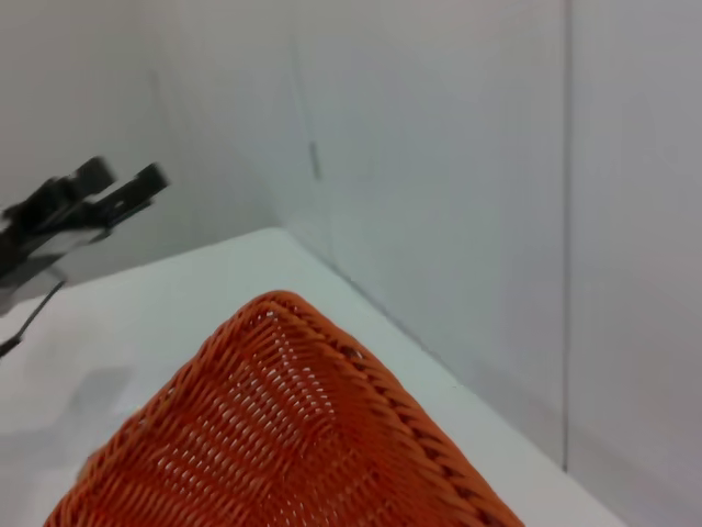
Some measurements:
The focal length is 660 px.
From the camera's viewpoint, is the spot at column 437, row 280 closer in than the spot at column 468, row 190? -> No
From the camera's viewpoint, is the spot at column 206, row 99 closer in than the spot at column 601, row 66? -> No
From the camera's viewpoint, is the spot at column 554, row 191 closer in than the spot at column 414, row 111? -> Yes
